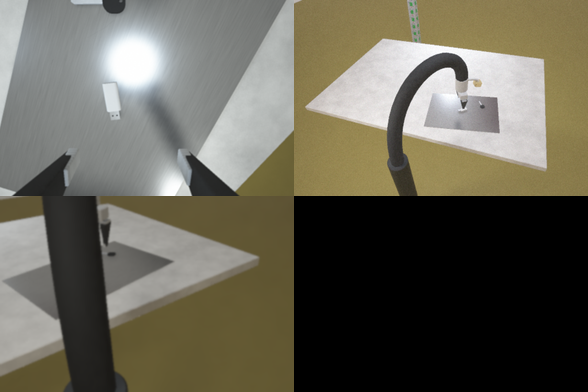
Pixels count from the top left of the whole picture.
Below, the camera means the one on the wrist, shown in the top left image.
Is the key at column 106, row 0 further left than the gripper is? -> Yes.
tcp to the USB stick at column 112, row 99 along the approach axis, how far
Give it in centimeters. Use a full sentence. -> Along the gripper's pointing direction, the USB stick at column 112, row 99 lies ahead of the fingertips by 7.6 centimeters.
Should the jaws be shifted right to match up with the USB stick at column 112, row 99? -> No.
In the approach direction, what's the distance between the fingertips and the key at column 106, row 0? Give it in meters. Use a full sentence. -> The axial distance from the jaws to the key at column 106, row 0 is 0.082 meters.
